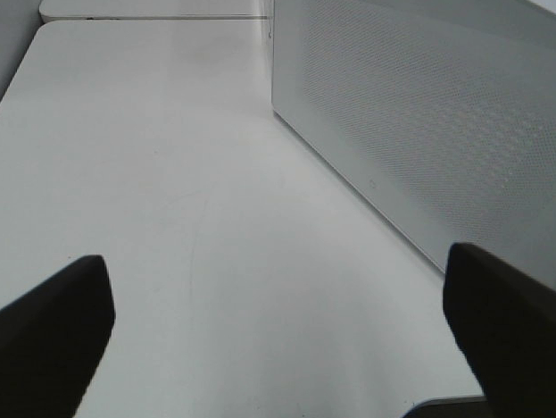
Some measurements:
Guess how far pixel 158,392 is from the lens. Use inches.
13.7 in
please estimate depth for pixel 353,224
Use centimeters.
44.7 cm
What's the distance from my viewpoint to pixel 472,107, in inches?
11.6 in
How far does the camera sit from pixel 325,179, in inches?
19.0 in
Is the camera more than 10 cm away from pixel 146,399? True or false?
true
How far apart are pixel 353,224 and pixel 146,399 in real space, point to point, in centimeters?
24.1 cm
